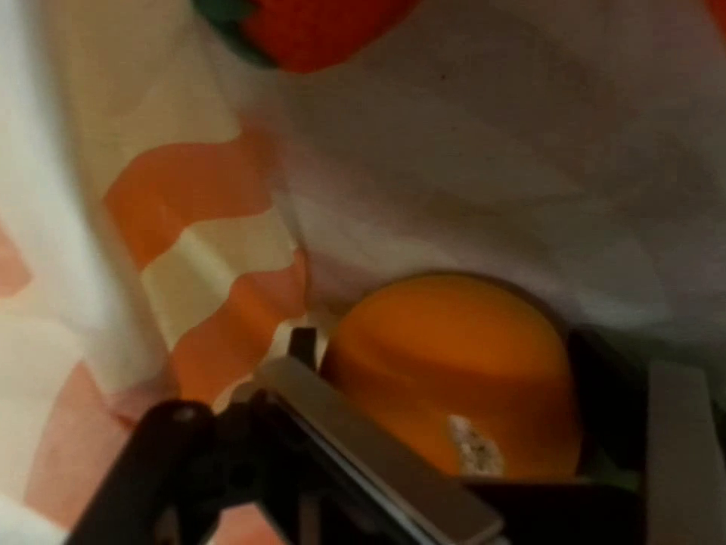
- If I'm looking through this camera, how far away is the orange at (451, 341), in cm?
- Roughly 13.7 centimeters
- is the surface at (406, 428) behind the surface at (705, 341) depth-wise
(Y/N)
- N
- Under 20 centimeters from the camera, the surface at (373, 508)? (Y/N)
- Y
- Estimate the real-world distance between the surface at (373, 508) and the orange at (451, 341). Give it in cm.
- Roughly 6.2 centimeters
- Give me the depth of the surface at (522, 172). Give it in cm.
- Roughly 14.5 centimeters
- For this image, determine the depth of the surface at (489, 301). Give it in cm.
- Roughly 14.6 centimeters
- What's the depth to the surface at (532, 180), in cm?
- Roughly 14.5 centimeters
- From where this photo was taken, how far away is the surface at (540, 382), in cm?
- Roughly 13.7 centimeters
